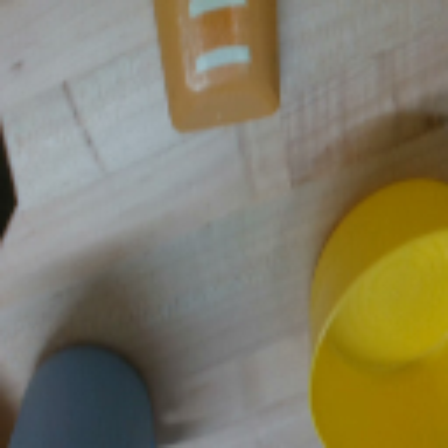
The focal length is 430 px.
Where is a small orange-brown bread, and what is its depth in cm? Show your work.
Location: (218, 57)
Opposite edges: (166, 65), (277, 58)
Span in the image = √((277 - 166)² + (65 - 58)²) = 111 px
Real span ≈ 4.1 cm
Distance = focal length · real span / span in the image = 430 · 4.1 / 111 = 15.9 cm
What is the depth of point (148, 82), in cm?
18.2
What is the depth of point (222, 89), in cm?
15.8
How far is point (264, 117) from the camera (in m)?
0.173
